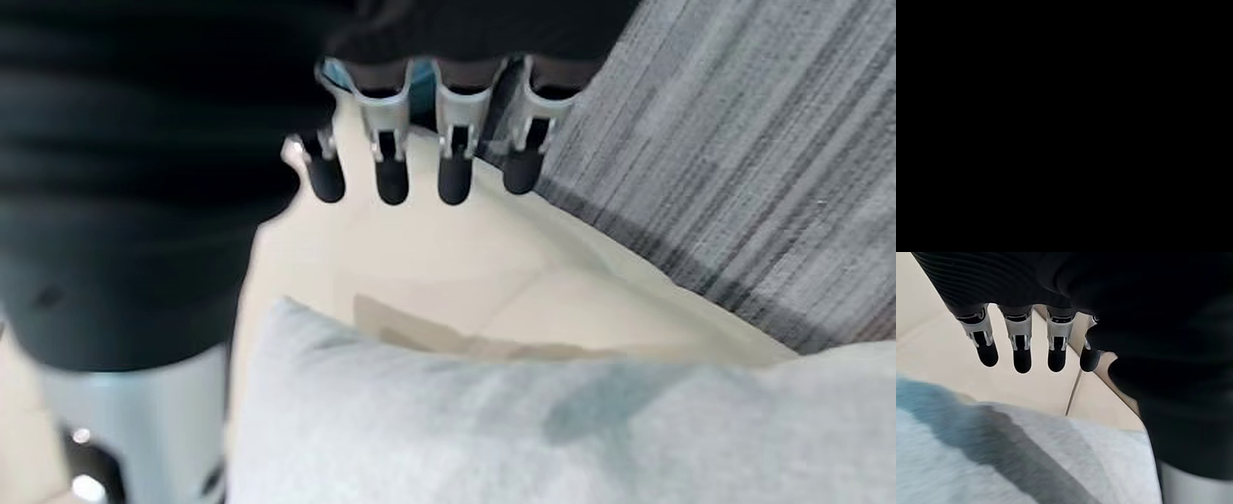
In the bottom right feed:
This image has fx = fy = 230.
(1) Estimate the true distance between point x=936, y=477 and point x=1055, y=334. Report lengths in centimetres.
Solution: Best guess: 11.6 centimetres.
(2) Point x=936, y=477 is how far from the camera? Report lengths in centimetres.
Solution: I'd estimate 10.6 centimetres.
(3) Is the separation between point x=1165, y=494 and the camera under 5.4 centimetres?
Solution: No.
